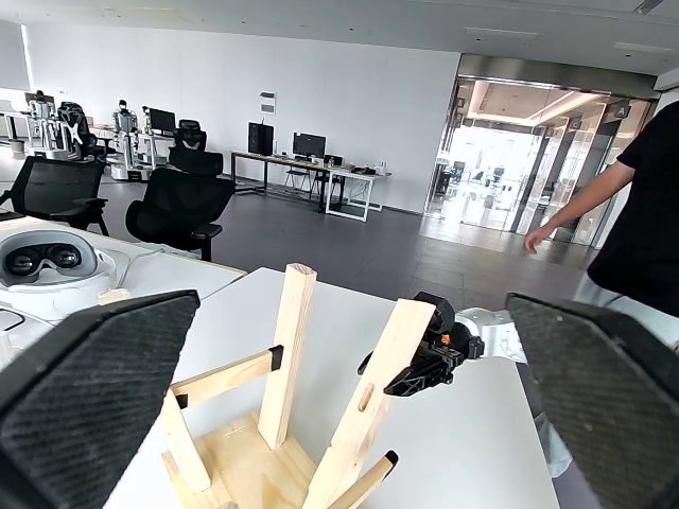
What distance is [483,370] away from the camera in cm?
62.5

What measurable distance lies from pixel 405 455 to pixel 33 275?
837mm

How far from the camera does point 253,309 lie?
2.331ft

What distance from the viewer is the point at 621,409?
0.173ft

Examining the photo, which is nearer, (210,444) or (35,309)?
(210,444)

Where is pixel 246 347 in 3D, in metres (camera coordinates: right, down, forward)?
(-0.184, 0.126, 0.588)

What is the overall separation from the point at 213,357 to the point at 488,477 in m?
0.449

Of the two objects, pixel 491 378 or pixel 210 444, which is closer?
pixel 210 444

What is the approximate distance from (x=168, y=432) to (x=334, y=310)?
1.604 ft

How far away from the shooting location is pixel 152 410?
0.070 metres

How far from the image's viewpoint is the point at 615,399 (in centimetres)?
5.4

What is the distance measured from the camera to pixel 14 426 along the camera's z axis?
0.138 ft

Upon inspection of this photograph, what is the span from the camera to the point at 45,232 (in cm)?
70.1

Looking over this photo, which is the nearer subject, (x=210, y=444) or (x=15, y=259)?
(x=210, y=444)

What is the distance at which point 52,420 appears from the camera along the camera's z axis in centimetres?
4.8

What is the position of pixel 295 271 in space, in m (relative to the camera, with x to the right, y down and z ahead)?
(-0.056, -0.007, 0.349)

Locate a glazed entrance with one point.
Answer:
(498,148)

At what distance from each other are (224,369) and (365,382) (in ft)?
0.457
